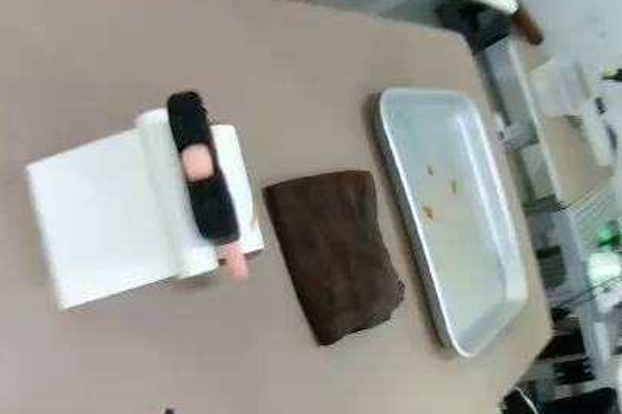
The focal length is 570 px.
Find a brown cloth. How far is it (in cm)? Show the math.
Location: (349, 288)
Endpoints: (314, 175), (364, 328)
Size in the image = √((364 − 314)² + (328 − 175)²) = 161 px
Actual size ≈ 16.4 cm
Distance from the camera = focal length × actual size / size in the image = 570 × 16.4 / 161 = 58.1 cm
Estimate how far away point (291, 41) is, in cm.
62.0
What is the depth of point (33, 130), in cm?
37.6
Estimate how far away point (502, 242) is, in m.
0.901
